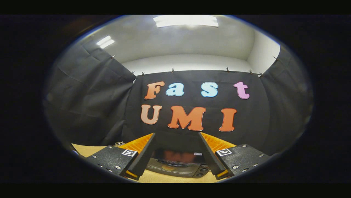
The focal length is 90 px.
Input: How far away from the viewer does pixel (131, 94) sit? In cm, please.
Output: About 136.0cm
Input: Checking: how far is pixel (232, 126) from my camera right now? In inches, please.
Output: About 32.3in
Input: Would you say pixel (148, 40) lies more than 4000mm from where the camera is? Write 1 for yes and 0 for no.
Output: 0
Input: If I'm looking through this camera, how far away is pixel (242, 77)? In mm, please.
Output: About 993mm
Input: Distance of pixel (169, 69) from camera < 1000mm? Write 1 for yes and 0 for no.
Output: 0
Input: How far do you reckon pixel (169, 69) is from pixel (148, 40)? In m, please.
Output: About 1.145m
